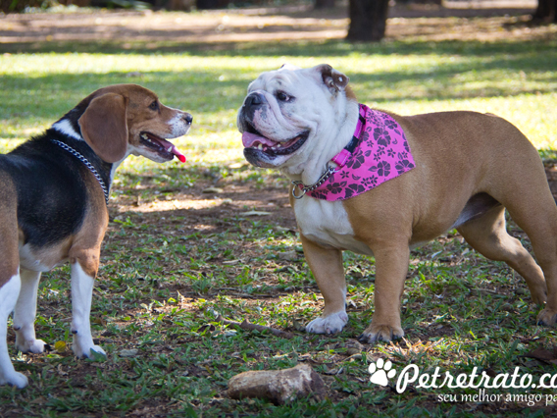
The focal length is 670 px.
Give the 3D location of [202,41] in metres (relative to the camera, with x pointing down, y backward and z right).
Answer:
(-5.74, -22.88, -2.61)

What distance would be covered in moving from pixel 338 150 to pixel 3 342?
2103 millimetres

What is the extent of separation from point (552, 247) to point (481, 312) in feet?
1.99

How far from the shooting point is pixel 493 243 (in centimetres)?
457

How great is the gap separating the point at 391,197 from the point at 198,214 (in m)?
2.96

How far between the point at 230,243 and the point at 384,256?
6.97 feet

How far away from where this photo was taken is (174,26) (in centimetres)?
2813

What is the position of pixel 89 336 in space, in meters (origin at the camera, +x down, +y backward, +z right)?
(0.69, -3.60, -1.03)

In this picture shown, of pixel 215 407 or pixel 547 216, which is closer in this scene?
pixel 215 407

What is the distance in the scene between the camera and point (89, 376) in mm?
3437

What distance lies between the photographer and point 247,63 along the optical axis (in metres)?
17.2

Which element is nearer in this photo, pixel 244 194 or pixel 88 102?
pixel 88 102

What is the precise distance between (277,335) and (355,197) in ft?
3.18

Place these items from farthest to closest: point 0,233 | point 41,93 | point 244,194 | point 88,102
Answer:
point 41,93
point 244,194
point 88,102
point 0,233

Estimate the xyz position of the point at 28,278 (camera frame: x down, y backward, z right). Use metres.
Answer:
(0.39, -3.71, -1.41)

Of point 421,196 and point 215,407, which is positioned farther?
point 421,196

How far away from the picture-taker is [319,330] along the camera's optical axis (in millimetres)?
4105

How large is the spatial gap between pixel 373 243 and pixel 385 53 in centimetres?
1608

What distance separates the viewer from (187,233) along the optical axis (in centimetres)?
599

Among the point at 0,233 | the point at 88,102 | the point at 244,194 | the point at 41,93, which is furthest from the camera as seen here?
the point at 41,93

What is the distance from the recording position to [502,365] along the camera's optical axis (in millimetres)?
3648

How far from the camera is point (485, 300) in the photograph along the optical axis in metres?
4.68

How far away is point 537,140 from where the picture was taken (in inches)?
357
